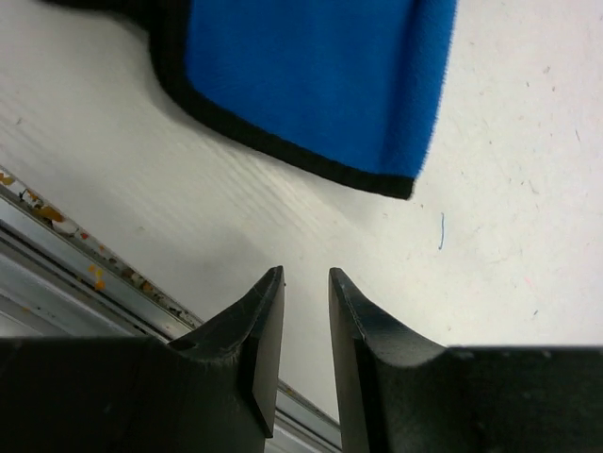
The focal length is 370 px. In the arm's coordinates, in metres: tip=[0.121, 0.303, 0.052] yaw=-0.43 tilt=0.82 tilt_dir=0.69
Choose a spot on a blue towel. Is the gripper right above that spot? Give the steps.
Blue towel: pixel (327, 85)
Going straight down, the gripper lands at: (269, 254)
Error right in the picture ≈ 0.023 m
Error up in the picture ≈ 0.080 m
Picture right, in the arm's axes = (cos(yaw), sin(yaw)) = (cos(-0.43), sin(-0.43)) = (0.909, -0.417)
Picture up, in the arm's axes = (-sin(yaw), cos(yaw)) = (0.417, 0.909)
Move = error right × picture right + error up × picture up = 0.023 × (0.909, -0.417) + 0.080 × (0.417, 0.909) = (0.054, 0.063) m
Target = tip + move = (0.121, 0.303) + (0.054, 0.063) = (0.175, 0.366) m
Distance to move = √(0.054² + 0.063²) = 0.083 m
Lined up (within 0.02 m)? 0.083 ≥ 0.02, so no
